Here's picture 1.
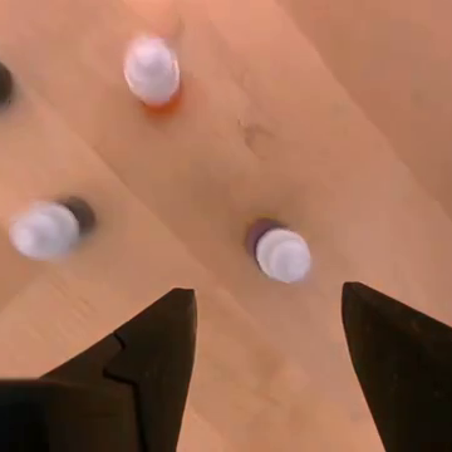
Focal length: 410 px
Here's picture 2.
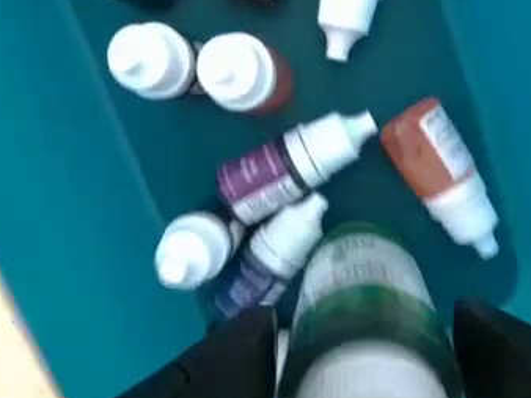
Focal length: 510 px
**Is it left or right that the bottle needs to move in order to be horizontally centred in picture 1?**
right

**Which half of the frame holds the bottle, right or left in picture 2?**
right

